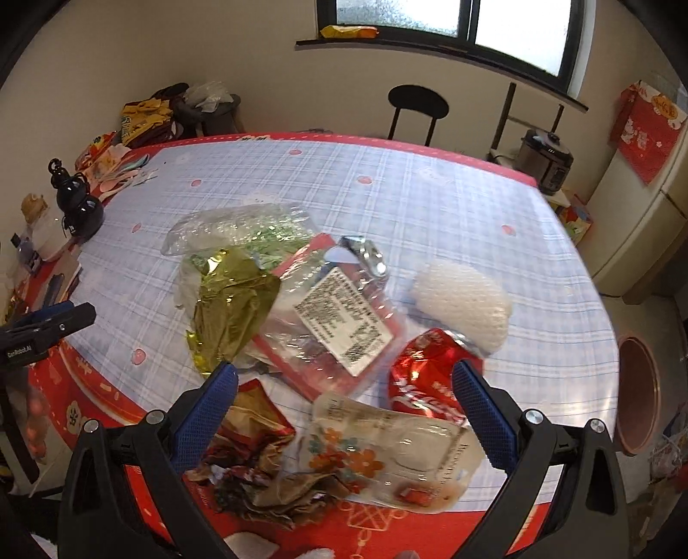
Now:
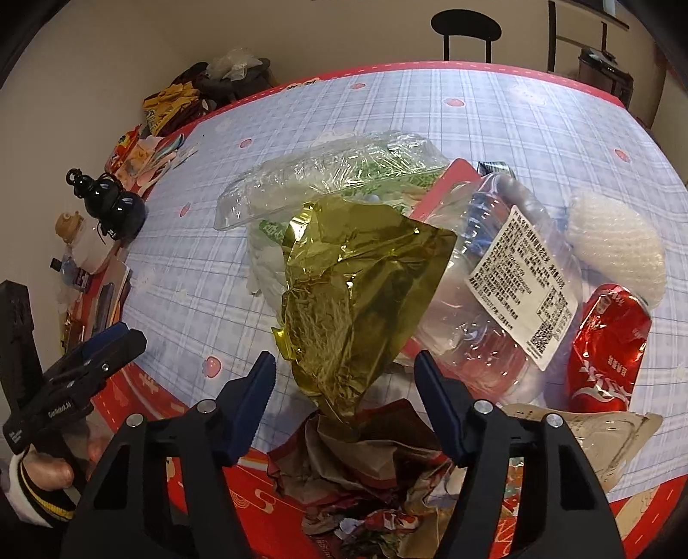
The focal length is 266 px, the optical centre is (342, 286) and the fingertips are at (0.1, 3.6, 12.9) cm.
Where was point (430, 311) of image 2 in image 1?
[272, 324]
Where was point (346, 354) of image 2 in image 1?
[221, 345]
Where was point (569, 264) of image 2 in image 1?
[391, 309]
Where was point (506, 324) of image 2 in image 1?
[324, 340]
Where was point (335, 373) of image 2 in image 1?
[215, 357]
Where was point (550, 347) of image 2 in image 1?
[362, 361]
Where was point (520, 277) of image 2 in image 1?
[336, 311]
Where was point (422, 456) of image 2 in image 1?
[270, 426]
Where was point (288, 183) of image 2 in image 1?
[213, 233]
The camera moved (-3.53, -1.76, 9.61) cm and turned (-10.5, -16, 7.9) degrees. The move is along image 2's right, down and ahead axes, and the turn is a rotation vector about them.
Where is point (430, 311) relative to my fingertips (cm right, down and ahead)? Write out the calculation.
Match in image 1: (272, 324)
Lens distortion: small
Corrected for the turn = (272, 324) rotated by (10.5, 16, -7.9) degrees = (350, 278)
Shift in x = 350 - 430 = -80 px
Pixels from centre = 350 - 342 = 8 px
Depth = (focal length * move right - pixels from centre * move ahead) / shift = (266 * (-3.53) - 8 * 9.61) / (-80) = (-938.98 - 76.88) / (-80) = -1015.86 / (-80) = 12.7 cm
Right of the camera: about 4.4 cm
Down from the camera: about 1.2 cm
Offset = (right, down, depth) - fingertips = (4.4, 1.2, 12.7) - (0.1, 3.6, 12.9) = (4.3, -2.4, -0.2) cm
Is that point where the fingertips would close? no
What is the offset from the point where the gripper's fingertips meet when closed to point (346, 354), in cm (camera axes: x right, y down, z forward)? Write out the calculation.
Match in image 1: (221, 345)
Lens distortion: too large to triangulate
Depth by eye: about 12.0 cm
Right of the camera = (x - centre x) * depth / focal length = (346 - 342) * 12.0 / 266 = 0.2 cm
Down from the camera = (y - centre y) * depth / focal length = (354 - 286) * 12.0 / 266 = 3.1 cm
Offset = (right, down, depth) - fingertips = (0.2, 3.1, 12.0) - (0.1, 3.6, 12.9) = (0.1, -0.5, -0.9) cm
Is that point where the fingertips would close? yes
